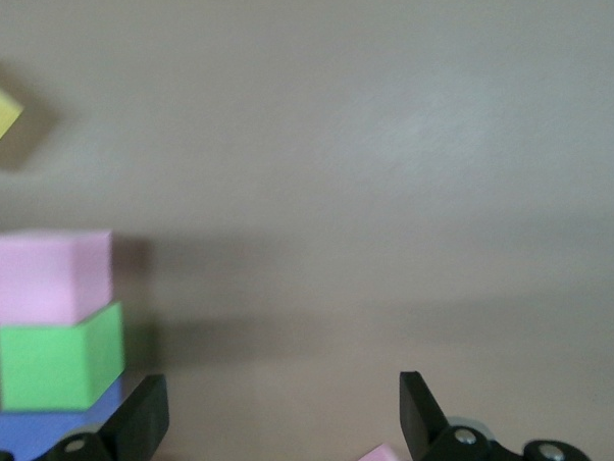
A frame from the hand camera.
To face the blue block at (x=21, y=433) head-on, the hand should translate 18 centimetres left and 8 centimetres down.
To aim the arm at the yellow block at (x=1, y=110), jog it 21 centimetres left and 13 centimetres up.
Looking through the wrist camera, the vertical separation between the gripper's forward line and the pink block at (x=45, y=277) is 2 centimetres up.
